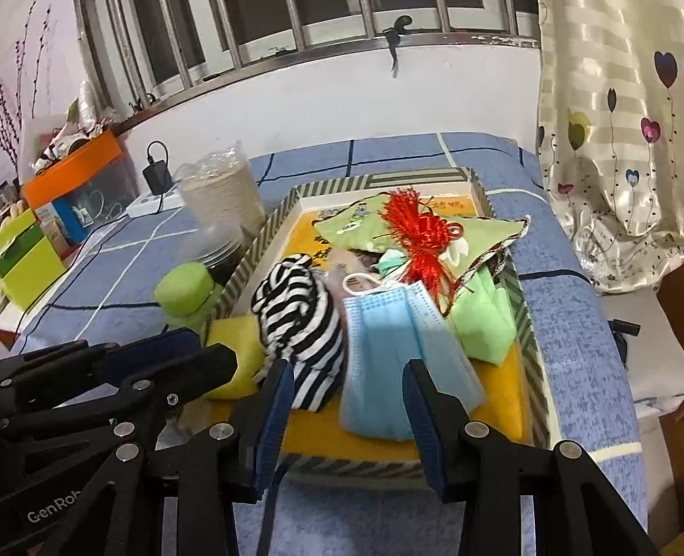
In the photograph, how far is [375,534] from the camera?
0.127 meters

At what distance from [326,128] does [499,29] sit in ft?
1.460

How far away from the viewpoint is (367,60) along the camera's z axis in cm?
51.5

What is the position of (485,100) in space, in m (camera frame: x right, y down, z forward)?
(0.279, -0.348, 0.520)

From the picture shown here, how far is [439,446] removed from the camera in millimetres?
72

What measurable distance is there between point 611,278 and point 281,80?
778mm

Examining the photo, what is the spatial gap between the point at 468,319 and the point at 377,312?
70 millimetres

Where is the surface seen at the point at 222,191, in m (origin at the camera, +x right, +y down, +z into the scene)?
(-0.119, -0.087, 0.302)

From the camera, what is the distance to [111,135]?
1.964 feet

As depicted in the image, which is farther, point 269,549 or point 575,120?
point 575,120

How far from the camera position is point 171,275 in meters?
0.257

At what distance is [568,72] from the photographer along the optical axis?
0.376m

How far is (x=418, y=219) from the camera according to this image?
0.218 m

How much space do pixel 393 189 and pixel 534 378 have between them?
0.939 feet

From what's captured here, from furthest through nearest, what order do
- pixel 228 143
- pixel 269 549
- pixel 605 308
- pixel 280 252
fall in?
pixel 228 143
pixel 605 308
pixel 280 252
pixel 269 549

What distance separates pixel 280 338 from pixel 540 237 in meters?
0.259

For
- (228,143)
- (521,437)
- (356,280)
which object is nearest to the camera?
(521,437)

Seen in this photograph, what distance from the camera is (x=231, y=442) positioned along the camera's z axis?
7.3 cm

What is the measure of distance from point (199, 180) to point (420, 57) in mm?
467

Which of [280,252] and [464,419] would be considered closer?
[464,419]

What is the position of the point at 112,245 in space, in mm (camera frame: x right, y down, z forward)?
(-449, -67, 518)

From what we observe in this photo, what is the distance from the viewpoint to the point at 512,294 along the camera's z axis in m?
0.204
